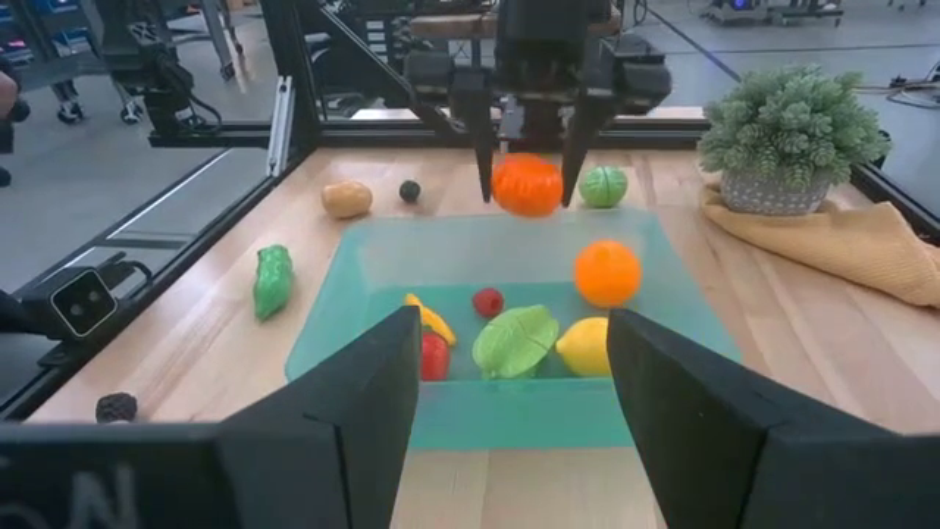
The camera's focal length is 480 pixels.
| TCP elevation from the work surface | 183 millimetres |
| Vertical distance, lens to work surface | 260 millimetres |
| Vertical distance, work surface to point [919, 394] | 0 millimetres |
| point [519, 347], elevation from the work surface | 35 millimetres |
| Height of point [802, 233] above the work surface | 22 millimetres |
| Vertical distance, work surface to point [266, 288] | 23 millimetres |
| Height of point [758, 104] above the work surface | 122 millimetres |
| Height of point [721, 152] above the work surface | 79 millimetres |
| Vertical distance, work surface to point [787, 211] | 34 millimetres |
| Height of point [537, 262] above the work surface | 19 millimetres |
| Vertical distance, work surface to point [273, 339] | 0 millimetres |
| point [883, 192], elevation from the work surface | 17 millimetres |
